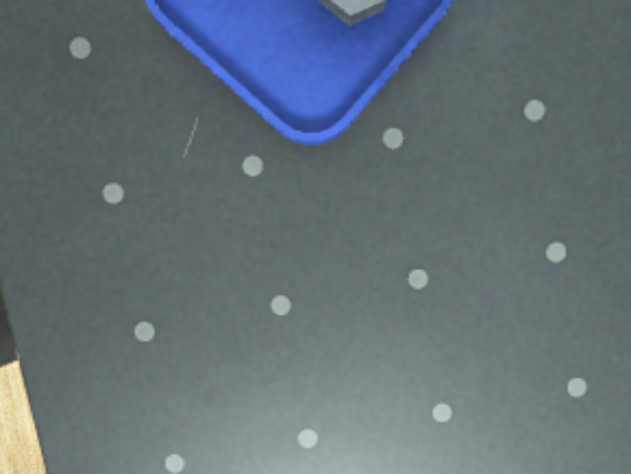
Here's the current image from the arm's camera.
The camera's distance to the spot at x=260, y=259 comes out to 29.8cm.
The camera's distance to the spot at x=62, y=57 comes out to 29.9cm.
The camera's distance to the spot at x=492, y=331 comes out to 29.7cm.
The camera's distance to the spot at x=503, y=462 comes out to 29.7cm.
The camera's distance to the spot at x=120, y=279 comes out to 29.9cm.
